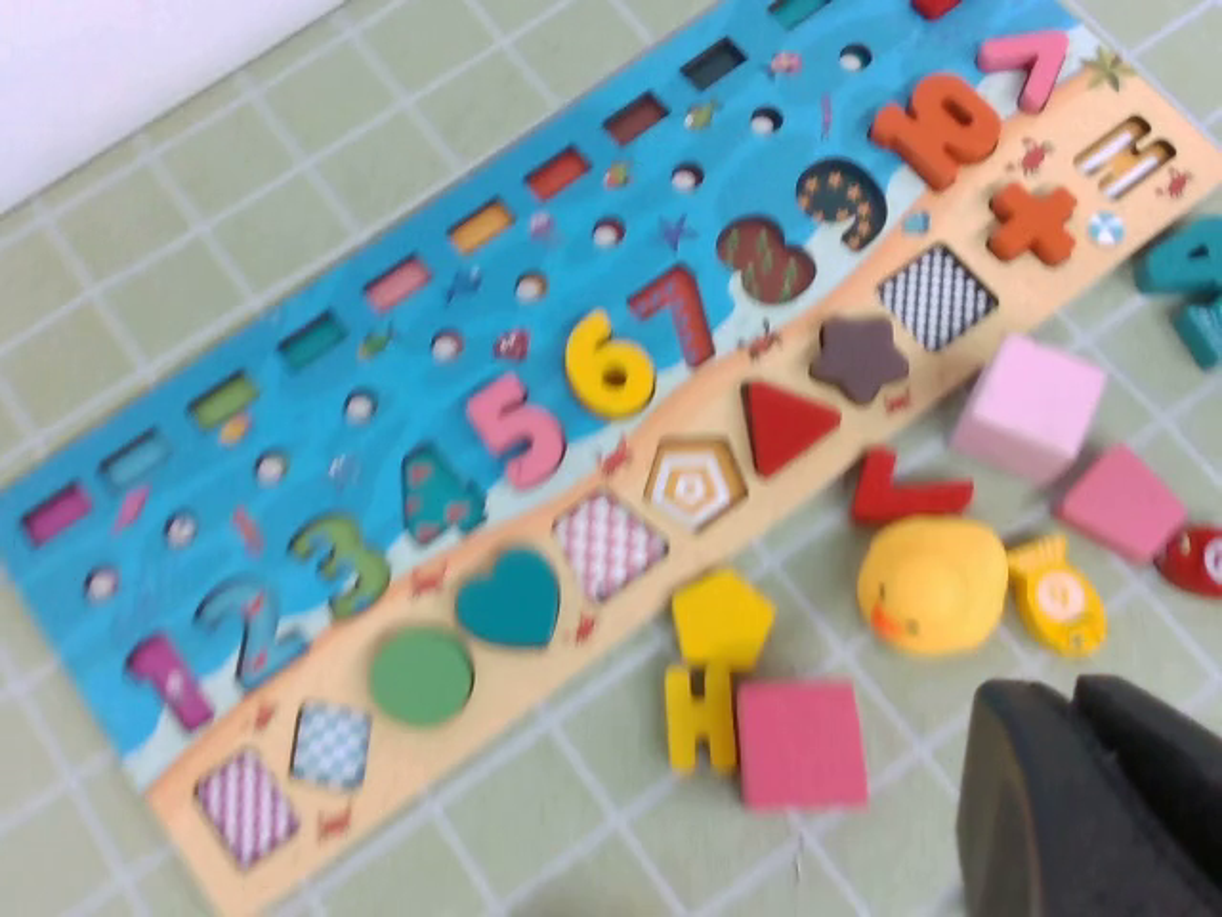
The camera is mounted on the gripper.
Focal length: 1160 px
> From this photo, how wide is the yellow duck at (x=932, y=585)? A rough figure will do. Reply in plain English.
That'd be about 48 mm.
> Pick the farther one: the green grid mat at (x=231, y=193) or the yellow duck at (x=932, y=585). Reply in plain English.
The green grid mat, it's more distant.
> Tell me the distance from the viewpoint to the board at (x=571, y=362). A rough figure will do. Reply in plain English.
About 423 mm from the camera.
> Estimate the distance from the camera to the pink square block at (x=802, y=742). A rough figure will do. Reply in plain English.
It's 356 mm away.
